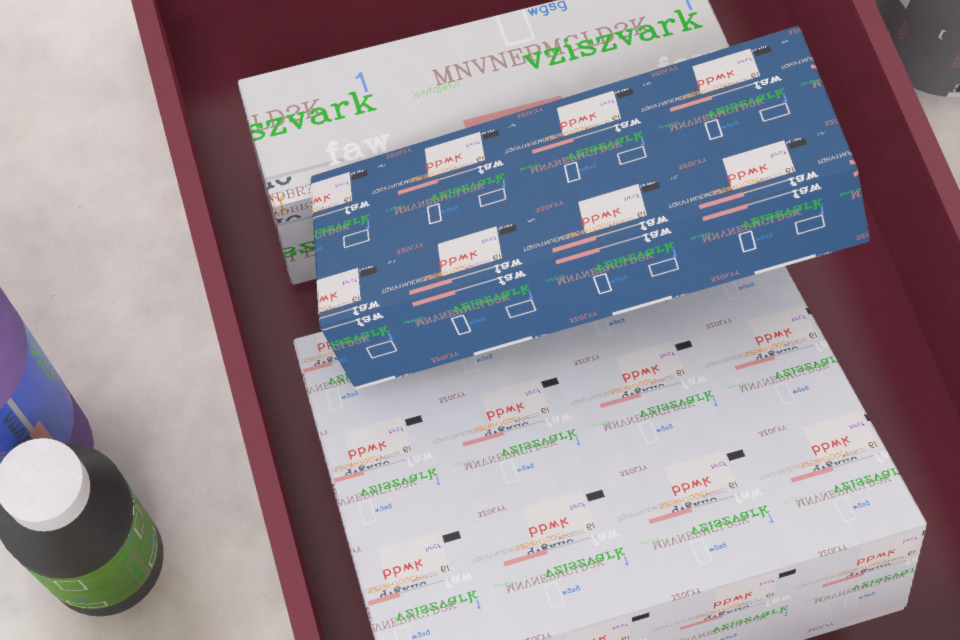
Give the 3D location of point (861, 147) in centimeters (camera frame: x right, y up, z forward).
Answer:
(16.9, 7.6, 72.6)

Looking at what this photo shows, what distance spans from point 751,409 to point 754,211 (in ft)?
0.25

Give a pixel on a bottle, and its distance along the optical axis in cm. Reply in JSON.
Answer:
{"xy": [78, 526], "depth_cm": 58.2}

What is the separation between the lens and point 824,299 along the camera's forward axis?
28.29 inches

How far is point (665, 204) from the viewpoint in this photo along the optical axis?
0.59 metres

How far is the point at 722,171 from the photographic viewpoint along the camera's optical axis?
59.2cm

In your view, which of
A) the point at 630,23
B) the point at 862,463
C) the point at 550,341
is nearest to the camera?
the point at 862,463

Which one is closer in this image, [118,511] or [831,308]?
[118,511]

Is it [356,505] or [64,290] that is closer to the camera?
[356,505]

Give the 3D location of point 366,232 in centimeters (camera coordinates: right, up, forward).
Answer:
(-4.3, 3.3, 62.7)

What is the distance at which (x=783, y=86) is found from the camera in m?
0.61

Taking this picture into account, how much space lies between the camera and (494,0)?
0.77m

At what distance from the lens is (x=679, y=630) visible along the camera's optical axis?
22.85 inches

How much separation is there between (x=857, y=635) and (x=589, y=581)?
0.15 metres

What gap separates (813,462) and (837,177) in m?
0.10

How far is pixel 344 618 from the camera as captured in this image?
664 mm

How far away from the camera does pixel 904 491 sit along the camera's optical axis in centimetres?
58.2

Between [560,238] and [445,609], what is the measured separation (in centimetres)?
13.9
